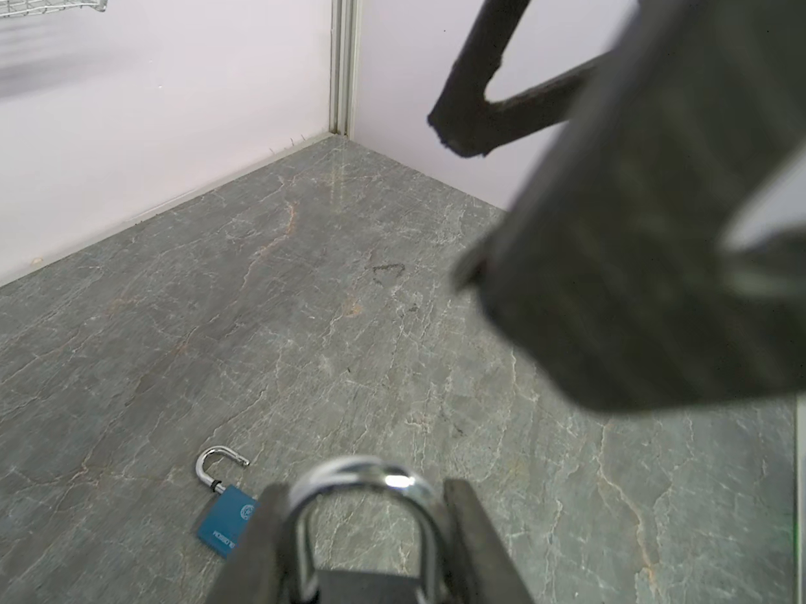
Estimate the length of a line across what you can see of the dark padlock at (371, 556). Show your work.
Actual size ≈ 2.8 cm
Endpoints: (279, 556), (444, 556)
Size in the image = 444 - 279 = 165 px
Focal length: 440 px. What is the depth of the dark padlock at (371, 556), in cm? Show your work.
Depth = focal length * actual size / size in the image = 440 * 2.8 / 165 = 7.5 cm
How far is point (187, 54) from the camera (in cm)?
57.8
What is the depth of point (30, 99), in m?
0.46
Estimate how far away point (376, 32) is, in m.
0.73
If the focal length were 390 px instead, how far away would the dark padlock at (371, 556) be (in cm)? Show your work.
Depth = focal length * actual size / size in the image = 390 * 2.8 / 165 = 6.6 cm
